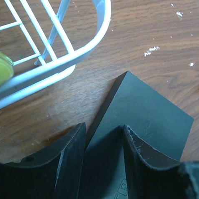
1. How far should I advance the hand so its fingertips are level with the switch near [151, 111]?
0.8 in
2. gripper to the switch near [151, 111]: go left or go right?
right
